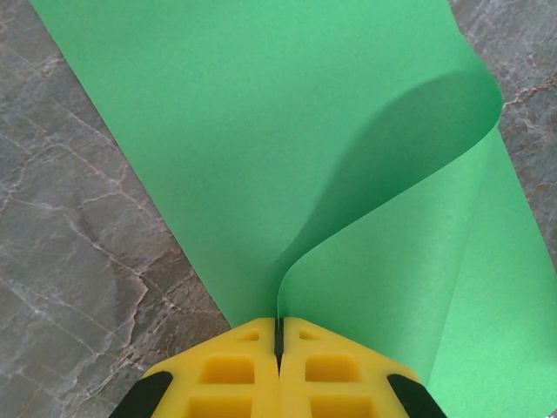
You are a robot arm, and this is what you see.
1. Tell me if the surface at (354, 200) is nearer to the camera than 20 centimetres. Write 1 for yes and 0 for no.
1
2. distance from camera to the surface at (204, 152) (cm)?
8.6 centimetres
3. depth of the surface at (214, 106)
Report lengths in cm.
8.5 centimetres
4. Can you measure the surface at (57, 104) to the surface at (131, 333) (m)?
0.059 metres
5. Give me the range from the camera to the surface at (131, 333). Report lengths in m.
0.089 metres
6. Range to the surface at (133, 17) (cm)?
8.0 centimetres
